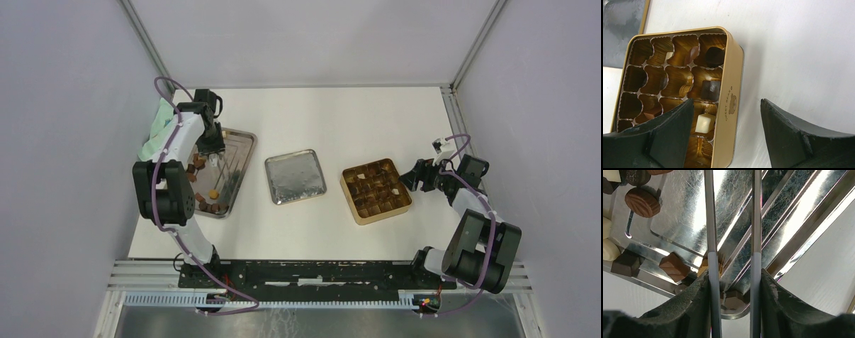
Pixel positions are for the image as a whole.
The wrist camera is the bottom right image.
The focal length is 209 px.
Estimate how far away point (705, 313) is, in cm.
9.8
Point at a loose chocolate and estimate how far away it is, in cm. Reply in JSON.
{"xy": [642, 202], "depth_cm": 21.2}
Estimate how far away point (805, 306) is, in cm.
8.0
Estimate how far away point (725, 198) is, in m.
0.220
